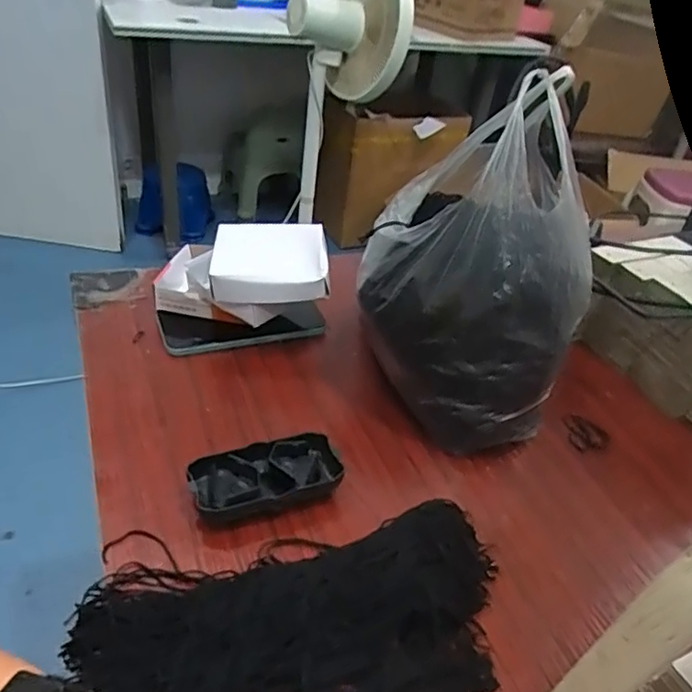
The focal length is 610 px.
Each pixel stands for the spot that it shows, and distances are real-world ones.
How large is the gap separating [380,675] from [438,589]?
6.3cm

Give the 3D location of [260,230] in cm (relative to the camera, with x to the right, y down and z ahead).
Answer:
(-8.4, -11.3, 60.2)

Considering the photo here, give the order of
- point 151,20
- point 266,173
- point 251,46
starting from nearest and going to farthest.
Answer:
point 151,20
point 251,46
point 266,173

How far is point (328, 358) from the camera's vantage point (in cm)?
59.7

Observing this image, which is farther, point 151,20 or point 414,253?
point 151,20

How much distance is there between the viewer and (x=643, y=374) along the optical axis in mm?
610

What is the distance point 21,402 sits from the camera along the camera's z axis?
4.735ft

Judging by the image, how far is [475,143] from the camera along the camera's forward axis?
518mm

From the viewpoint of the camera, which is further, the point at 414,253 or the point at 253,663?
the point at 414,253

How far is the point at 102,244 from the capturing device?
212.6 cm

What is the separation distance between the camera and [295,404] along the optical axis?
546mm

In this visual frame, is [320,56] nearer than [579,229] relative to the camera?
No

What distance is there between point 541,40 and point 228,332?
200.2 centimetres

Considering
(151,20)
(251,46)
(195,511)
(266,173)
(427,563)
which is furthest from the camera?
(266,173)

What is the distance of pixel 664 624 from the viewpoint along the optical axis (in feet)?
0.626

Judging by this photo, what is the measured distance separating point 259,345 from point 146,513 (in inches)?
8.63

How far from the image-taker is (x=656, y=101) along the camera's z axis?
229.8 centimetres

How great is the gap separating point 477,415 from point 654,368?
0.224 metres

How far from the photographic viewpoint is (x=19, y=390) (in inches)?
57.76

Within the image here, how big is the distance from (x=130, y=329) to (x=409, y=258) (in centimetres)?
29.9

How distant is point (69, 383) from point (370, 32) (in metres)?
1.110

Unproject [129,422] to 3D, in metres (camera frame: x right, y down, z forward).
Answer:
(-0.180, 0.064, 0.510)

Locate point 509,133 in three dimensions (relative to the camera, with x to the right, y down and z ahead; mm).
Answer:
(118, -153, 443)
